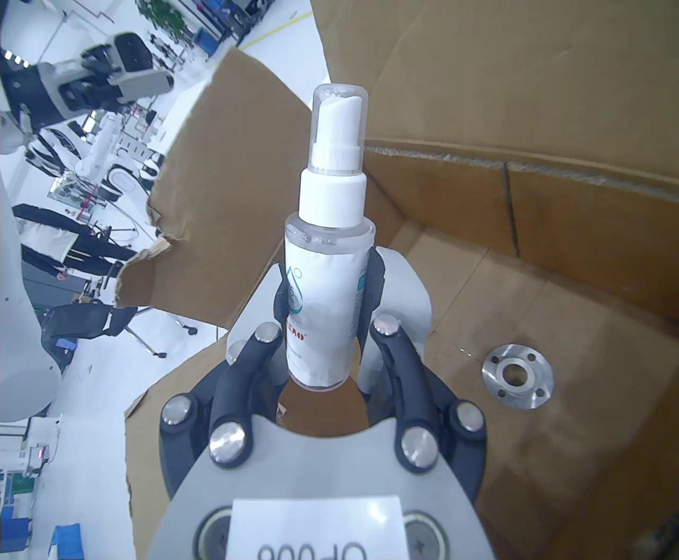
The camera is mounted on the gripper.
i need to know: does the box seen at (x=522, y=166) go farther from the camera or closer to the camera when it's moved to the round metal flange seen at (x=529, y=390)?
farther
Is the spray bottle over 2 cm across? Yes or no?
yes
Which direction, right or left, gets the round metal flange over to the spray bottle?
left
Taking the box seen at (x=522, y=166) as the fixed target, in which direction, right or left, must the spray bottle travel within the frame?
right
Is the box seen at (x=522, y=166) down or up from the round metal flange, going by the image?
up
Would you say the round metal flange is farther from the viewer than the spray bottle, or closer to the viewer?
farther
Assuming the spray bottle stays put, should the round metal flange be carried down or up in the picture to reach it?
up
